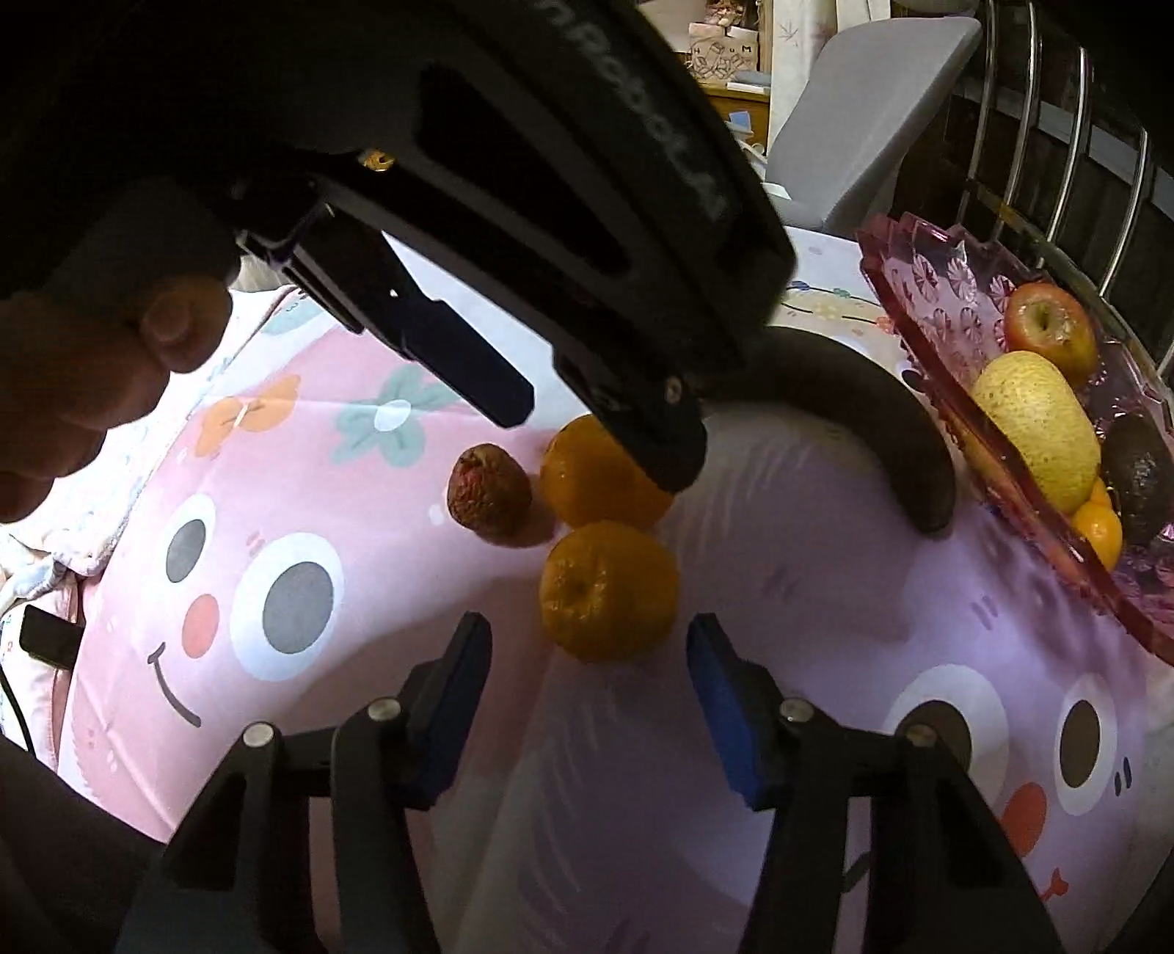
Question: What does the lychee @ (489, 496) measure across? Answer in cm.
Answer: 3.3

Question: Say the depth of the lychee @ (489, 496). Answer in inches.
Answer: 5.9

